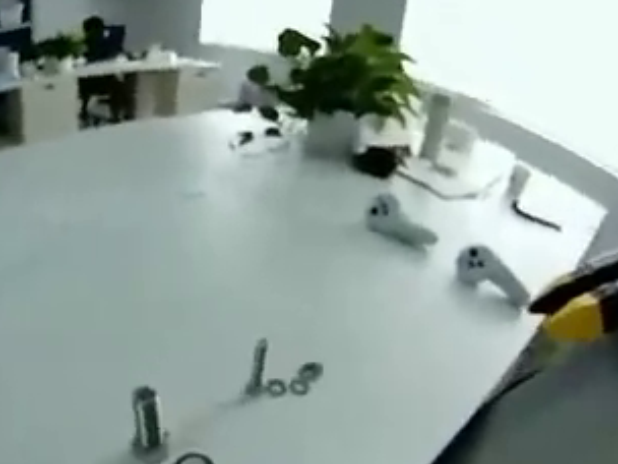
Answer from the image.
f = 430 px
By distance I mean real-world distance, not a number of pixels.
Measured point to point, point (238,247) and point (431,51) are 251.0 cm apart.
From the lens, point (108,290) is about 47.9 cm away.
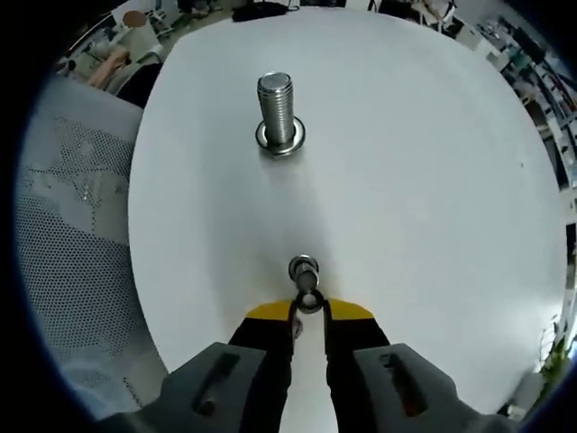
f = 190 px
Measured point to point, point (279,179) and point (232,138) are 6.0 cm apart.
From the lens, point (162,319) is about 11.8 cm away.
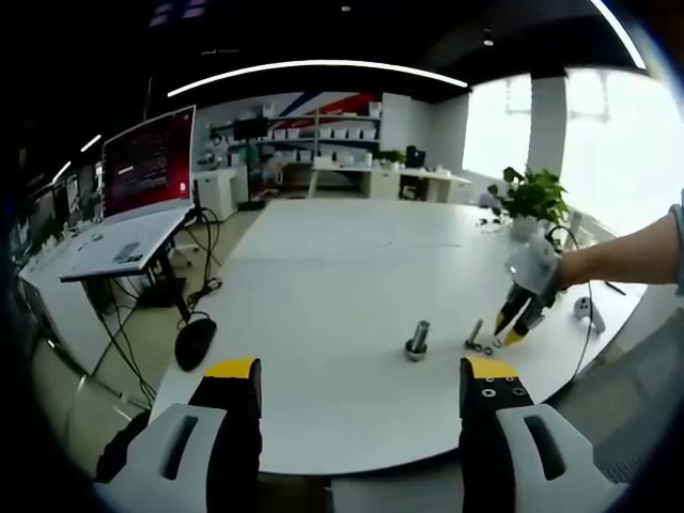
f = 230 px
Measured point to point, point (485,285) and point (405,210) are 66.1 cm apart.
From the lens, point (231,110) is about 416.8 cm away.
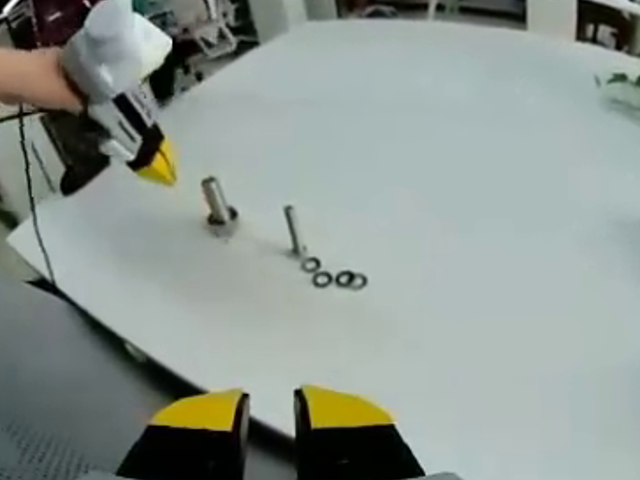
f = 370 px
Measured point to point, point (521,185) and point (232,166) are 39.0 cm apart.
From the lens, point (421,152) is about 47.5 cm away.
